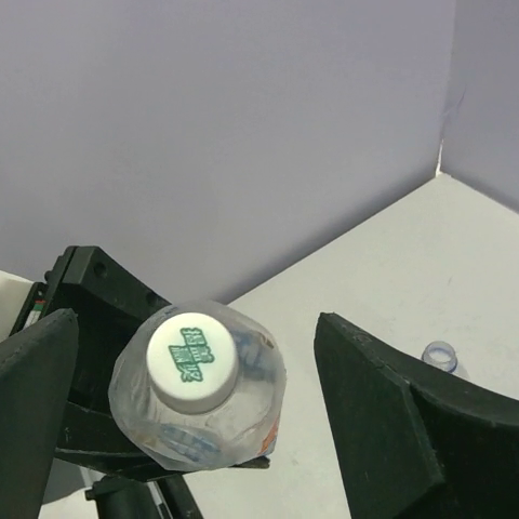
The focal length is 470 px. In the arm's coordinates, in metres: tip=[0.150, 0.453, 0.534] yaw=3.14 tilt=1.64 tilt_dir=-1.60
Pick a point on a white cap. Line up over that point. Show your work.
White cap: pixel (193, 361)
Spot straight below the gripper: (207, 345)
Gap right in the image ≈ -0.005 m
Gap up in the image ≈ -0.005 m
Image right, in the arm's axes = (cos(yaw), sin(yaw)) = (cos(3.14), sin(3.14)) = (-1.000, 0.002)
Image up, in the arm's axes = (-sin(yaw), cos(yaw)) = (-0.002, -1.000)
Move = gap right × image right + gap up × image up = -0.005 × (-1.000, 0.002) + (-0.005) × (-0.002, -1.000) = (0.005, 0.005) m
Target = tip + move = (0.150, 0.453) + (0.005, 0.005) = (0.155, 0.458) m
Distance to move = √(0.005² + 0.005²) = 0.007 m
Lined up before the move (within 0.02 m)? 0.007 < 0.02, so yes
